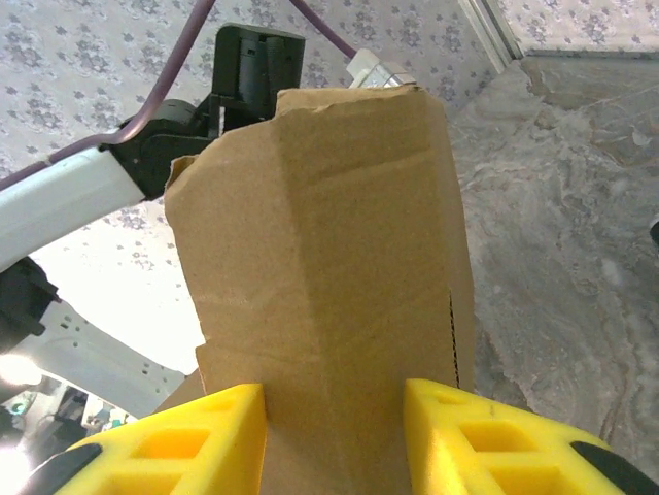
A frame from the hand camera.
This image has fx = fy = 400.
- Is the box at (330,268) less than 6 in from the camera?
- yes
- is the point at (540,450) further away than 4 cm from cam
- yes
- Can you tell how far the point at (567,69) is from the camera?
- 61.2 cm
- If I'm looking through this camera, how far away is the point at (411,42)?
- 71.7 cm
